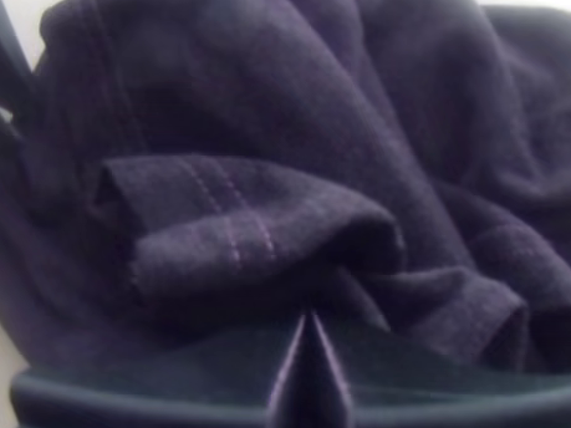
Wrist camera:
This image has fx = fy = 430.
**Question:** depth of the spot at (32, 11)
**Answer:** approximately 8.3 in

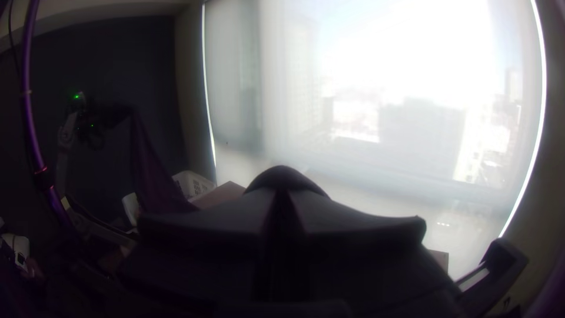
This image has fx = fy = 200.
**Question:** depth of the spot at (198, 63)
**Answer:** approximately 51.7 in

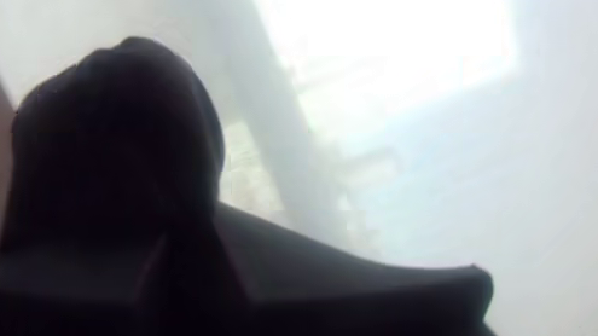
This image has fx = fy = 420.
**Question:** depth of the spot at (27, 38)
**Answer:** approximately 11.6 in

